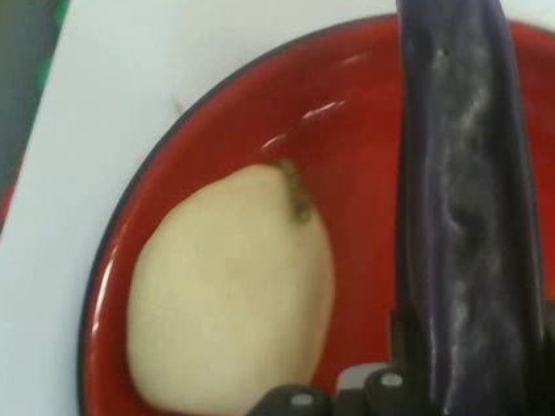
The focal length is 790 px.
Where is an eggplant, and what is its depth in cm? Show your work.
Pixel: (468, 278)
Edge pixels: (399, 190), (533, 181)
Span in the image = √((533 - 399)² + (190 - 181)²) = 134 px
Real span ≈ 2.8 cm
Distance from the camera = focal length · real span / span in the image = 790 · 2.8 / 134 = 16.5 cm
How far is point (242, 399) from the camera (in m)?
0.252
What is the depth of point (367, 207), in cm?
31.5
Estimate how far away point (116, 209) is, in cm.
29.2
